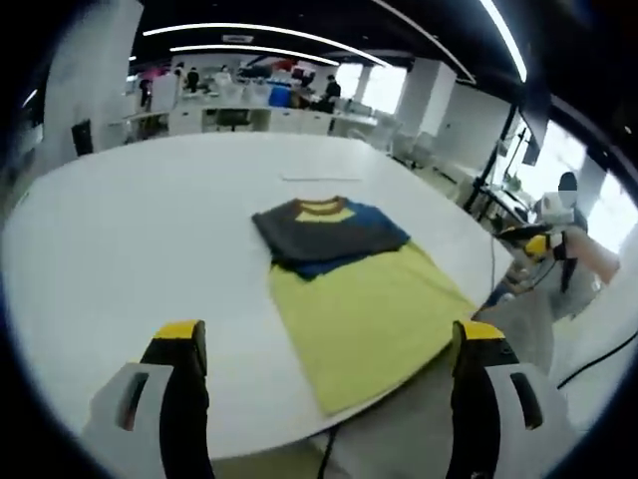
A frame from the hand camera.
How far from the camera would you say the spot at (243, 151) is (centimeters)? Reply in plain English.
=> The camera sees the spot at (243, 151) at a depth of 74 cm.
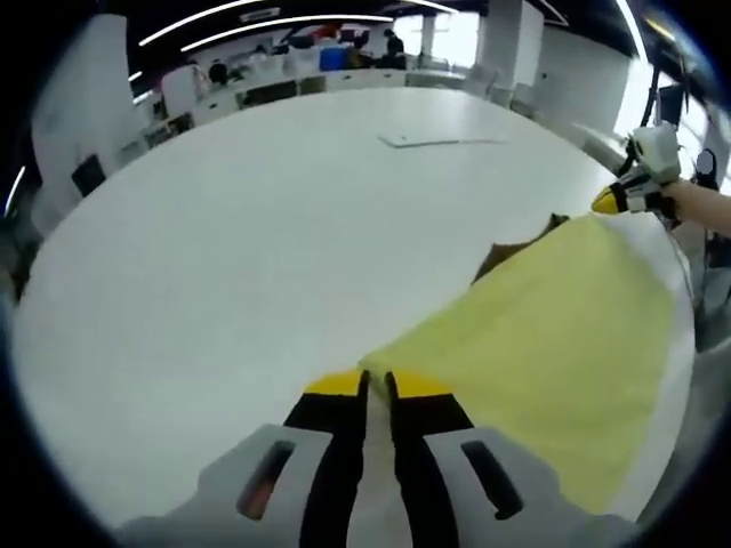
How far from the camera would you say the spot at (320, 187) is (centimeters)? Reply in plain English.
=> The camera sees the spot at (320, 187) at a depth of 25 cm.
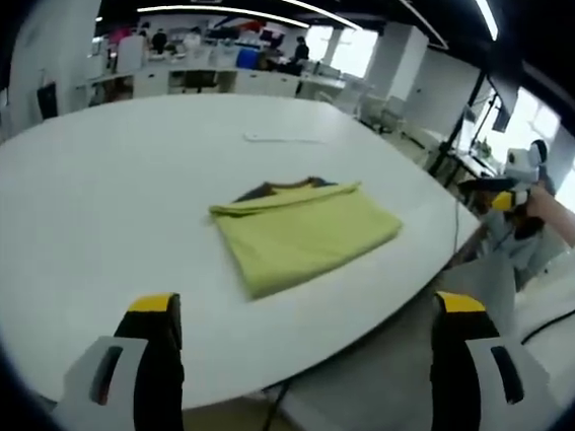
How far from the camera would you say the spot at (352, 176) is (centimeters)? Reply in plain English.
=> The camera sees the spot at (352, 176) at a depth of 59 cm.
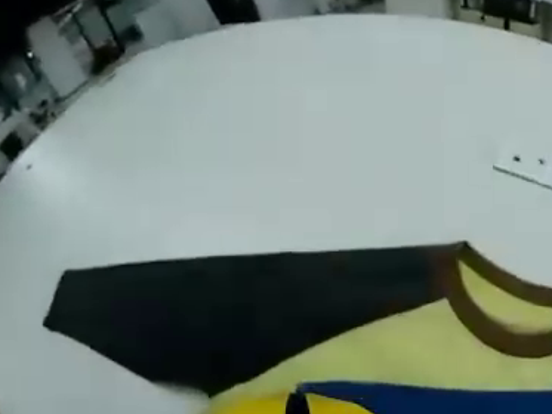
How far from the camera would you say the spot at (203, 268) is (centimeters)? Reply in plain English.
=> The camera sees the spot at (203, 268) at a depth of 29 cm.
